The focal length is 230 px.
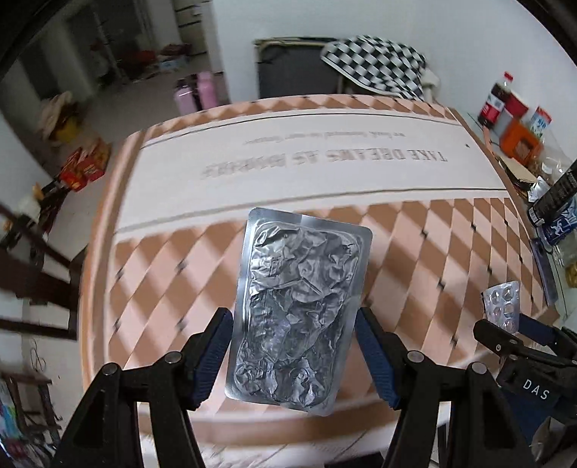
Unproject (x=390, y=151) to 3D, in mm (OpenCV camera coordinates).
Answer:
(193, -161, 397)

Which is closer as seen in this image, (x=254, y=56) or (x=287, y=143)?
(x=287, y=143)

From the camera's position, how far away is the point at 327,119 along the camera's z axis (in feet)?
1.453

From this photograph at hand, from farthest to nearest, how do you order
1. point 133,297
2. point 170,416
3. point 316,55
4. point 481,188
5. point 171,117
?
point 171,117
point 316,55
point 481,188
point 133,297
point 170,416

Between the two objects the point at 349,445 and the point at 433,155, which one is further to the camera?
the point at 433,155

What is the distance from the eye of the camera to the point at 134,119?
71.11 inches

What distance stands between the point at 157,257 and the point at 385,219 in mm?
348

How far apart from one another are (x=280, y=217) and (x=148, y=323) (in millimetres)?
280

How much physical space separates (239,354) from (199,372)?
3.7cm

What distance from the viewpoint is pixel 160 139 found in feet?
1.462

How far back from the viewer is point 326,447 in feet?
0.612

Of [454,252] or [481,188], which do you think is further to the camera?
[481,188]

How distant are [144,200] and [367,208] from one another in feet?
1.254

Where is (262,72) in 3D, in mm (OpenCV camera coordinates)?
(-128, -797, 938)

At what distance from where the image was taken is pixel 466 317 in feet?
0.821

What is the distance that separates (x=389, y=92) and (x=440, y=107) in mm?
350

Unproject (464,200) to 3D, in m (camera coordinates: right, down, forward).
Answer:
(0.330, -0.070, 0.345)

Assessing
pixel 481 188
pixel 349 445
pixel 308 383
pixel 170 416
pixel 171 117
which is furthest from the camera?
pixel 171 117

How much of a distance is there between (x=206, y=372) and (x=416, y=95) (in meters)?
1.151

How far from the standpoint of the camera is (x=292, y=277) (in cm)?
10.4

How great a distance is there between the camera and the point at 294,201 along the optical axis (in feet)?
1.134

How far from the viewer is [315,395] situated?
97mm

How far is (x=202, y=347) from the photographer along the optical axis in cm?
7.6
